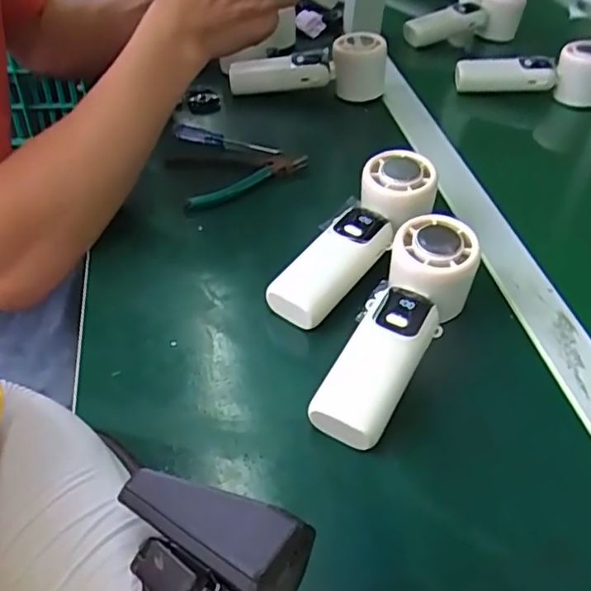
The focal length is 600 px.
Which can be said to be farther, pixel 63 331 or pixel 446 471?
pixel 63 331

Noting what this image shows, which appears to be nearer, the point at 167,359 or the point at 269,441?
the point at 269,441

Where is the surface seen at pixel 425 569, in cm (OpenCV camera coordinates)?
(6.4, 13.6, 29.8)

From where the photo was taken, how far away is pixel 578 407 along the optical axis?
36.9 cm

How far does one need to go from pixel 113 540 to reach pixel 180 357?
0.535ft

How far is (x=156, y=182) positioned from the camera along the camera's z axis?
0.500 meters

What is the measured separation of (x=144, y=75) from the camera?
42.7cm

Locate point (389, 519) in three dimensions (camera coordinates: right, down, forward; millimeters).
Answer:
(49, 117, 316)

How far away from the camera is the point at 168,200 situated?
0.493m

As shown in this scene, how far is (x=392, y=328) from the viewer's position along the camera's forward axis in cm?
36.6

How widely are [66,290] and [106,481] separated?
37.9cm

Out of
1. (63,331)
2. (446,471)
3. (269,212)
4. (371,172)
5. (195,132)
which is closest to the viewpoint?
(446,471)

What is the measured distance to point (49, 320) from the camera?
62.2 cm

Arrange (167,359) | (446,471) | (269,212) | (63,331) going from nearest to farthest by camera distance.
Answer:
(446,471)
(167,359)
(269,212)
(63,331)

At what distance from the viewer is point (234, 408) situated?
1.187ft

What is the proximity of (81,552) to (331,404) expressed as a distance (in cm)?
15.1

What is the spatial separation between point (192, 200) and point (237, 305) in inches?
4.66

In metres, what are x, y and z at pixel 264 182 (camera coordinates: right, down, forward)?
(-0.027, -0.097, 0.521)

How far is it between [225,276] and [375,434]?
0.560 ft

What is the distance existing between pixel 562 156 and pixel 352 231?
685 millimetres

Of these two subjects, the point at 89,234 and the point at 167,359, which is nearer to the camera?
the point at 167,359

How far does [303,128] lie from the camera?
668 mm

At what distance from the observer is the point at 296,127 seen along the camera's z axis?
66.8 centimetres
